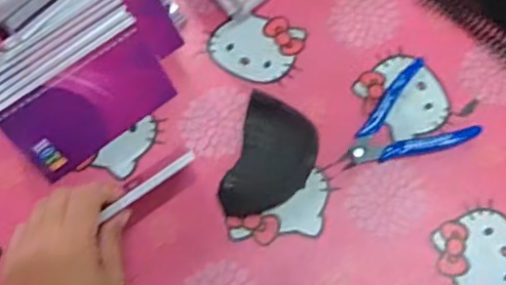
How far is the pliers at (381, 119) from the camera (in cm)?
50.2
